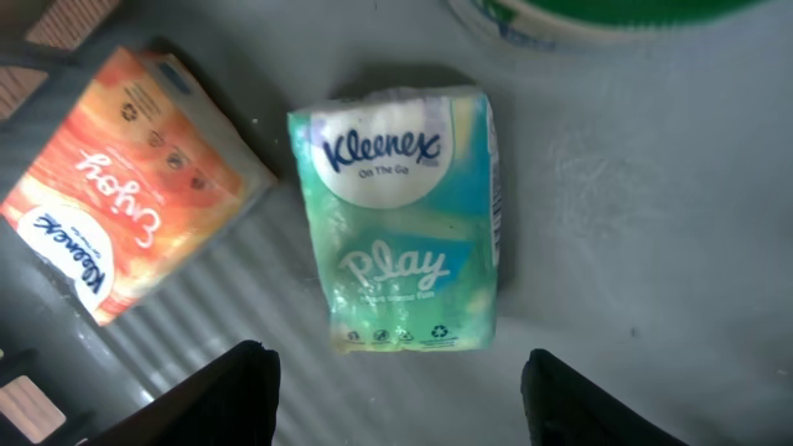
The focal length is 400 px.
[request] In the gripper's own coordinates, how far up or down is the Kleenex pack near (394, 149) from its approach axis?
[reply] About 0.045 metres up.
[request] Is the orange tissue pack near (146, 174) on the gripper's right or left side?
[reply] Left.
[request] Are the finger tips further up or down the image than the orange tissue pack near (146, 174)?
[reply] The finger tips are further down in the image.
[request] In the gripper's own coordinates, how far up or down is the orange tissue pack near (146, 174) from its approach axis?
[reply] You need 0.035 metres up.
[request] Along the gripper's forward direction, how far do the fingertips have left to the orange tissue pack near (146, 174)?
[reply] I'd say 0.038 metres.
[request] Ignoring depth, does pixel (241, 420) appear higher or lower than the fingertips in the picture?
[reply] In the picture, pixel (241, 420) appears lower than the fingertips.
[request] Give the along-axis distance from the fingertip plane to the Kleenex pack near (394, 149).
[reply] 0.028 metres ahead.
